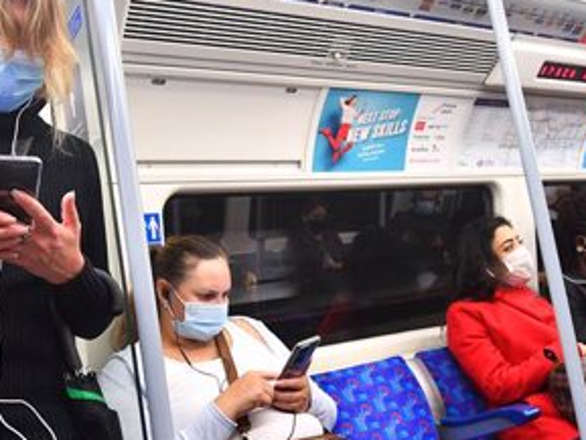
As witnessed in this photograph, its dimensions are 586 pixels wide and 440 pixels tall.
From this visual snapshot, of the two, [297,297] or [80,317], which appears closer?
[80,317]

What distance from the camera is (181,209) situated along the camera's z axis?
8.82ft

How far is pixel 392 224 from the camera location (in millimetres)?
3358

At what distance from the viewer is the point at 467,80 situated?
3.42 m

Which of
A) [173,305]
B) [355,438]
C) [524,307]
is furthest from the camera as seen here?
[524,307]

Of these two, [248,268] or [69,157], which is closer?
[69,157]

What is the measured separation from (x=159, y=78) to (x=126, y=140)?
3.92 feet

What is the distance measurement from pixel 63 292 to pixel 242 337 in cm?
99

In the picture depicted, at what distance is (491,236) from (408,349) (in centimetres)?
69

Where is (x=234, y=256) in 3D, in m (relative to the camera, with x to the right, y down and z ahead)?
(-0.27, 0.17, 2.80)

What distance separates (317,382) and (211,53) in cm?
141

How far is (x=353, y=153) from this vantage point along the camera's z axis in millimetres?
3128

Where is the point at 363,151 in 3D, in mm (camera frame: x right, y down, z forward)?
(344, -331, 3166)

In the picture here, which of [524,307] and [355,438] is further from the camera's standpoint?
[524,307]

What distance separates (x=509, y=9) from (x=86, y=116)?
2409mm

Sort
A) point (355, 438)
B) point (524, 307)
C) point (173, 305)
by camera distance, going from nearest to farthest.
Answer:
point (173, 305) < point (355, 438) < point (524, 307)

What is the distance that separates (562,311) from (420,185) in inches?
49.4

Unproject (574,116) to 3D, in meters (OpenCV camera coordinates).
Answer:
(1.79, -0.64, 4.16)

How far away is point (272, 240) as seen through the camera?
115 inches

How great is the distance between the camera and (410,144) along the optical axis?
3362 mm

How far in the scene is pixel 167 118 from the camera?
2.58 m

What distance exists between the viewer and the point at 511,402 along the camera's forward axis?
268 centimetres

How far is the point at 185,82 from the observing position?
260 cm
